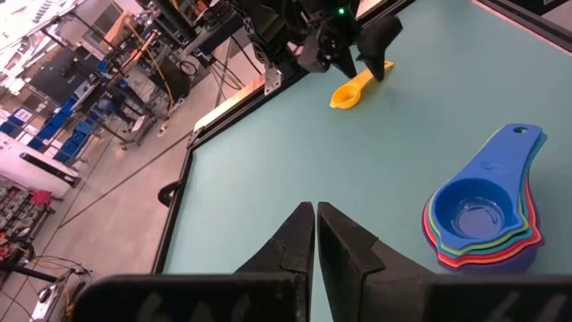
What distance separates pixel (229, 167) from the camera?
Relative to the camera, pixel (229, 167) sits at a depth of 65.9 centimeters.
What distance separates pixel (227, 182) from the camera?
Along the camera's viewing axis, pixel (227, 182) is 62.7 centimeters out.
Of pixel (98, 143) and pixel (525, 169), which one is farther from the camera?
Of the two, pixel (525, 169) and pixel (98, 143), the farther is pixel (98, 143).
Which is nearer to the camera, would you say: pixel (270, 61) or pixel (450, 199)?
Of pixel (270, 61) and pixel (450, 199), the lower depth value goes to pixel (450, 199).
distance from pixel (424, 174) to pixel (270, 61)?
A string stretched from pixel (424, 174) to pixel (270, 61) would measure 44.8 centimeters.
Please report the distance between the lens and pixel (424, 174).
By my estimate, pixel (424, 174) is 35.5 centimeters from the camera.
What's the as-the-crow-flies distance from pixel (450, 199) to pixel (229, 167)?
The distance of pixel (450, 199) from pixel (229, 167) is about 48.6 centimeters.
